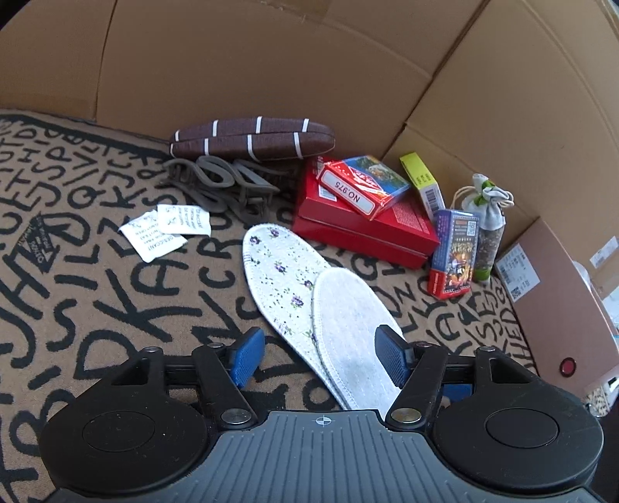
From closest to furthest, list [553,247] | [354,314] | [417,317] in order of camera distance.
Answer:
[354,314] → [417,317] → [553,247]

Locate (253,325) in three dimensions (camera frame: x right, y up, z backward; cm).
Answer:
(-4.3, -4.0, -17.7)

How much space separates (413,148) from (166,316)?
0.955ft

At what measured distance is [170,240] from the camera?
0.622 feet

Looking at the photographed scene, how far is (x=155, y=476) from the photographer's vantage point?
0.037 meters

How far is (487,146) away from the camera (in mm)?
287

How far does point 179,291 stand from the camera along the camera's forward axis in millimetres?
167

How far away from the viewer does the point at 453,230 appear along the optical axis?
0.266 metres

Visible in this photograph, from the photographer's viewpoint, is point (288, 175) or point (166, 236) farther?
point (288, 175)

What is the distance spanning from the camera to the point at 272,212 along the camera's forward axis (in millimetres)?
263

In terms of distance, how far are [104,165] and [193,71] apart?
12.3 cm

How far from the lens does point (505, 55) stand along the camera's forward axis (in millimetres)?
202

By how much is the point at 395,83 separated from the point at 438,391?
0.280m

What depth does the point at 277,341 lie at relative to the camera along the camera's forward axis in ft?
0.580

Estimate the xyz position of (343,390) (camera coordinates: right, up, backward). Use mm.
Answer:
(13, -76, -161)

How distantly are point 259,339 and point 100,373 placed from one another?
0.091m

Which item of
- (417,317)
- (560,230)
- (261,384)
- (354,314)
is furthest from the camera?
(560,230)

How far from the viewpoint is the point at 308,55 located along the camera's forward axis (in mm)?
220

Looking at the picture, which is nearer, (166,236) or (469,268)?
(166,236)

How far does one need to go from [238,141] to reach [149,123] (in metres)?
0.128

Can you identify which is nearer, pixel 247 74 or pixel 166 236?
pixel 166 236

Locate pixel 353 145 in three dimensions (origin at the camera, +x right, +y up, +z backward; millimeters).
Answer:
(35, 127, -295)

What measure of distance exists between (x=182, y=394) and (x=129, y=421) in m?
0.081
